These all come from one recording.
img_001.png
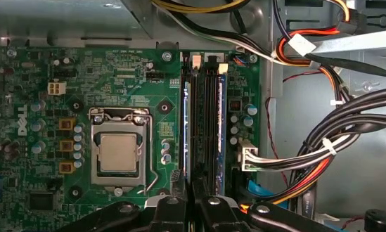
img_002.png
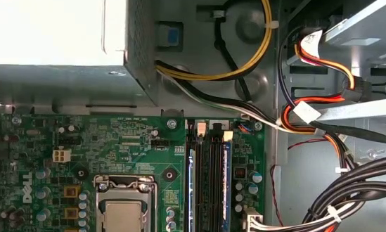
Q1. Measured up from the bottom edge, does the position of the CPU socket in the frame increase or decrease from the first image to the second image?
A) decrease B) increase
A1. A)

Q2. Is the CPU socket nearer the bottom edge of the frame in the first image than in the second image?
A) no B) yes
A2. A)

